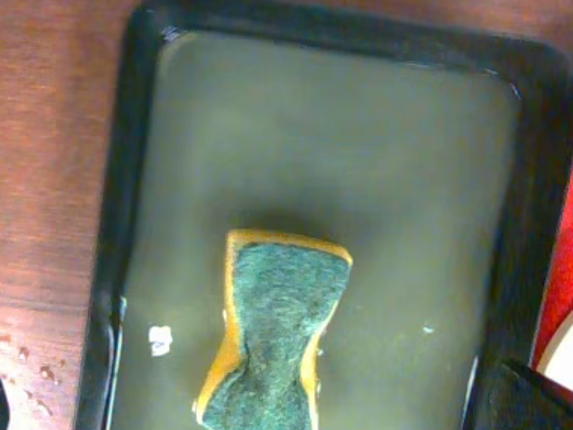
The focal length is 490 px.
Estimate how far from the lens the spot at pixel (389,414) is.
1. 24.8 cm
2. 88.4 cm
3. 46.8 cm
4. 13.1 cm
1.
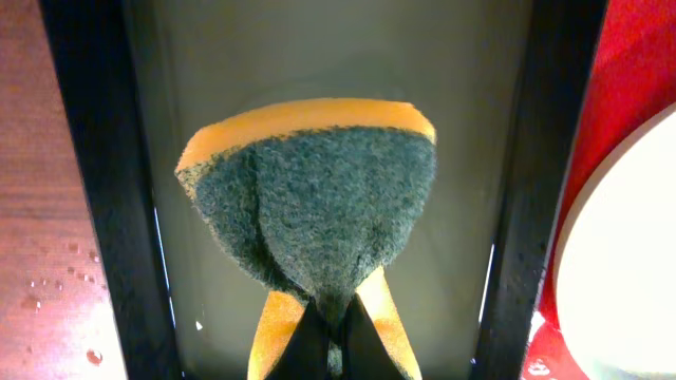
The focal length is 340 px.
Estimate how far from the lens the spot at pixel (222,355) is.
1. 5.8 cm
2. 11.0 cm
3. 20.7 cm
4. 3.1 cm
3.
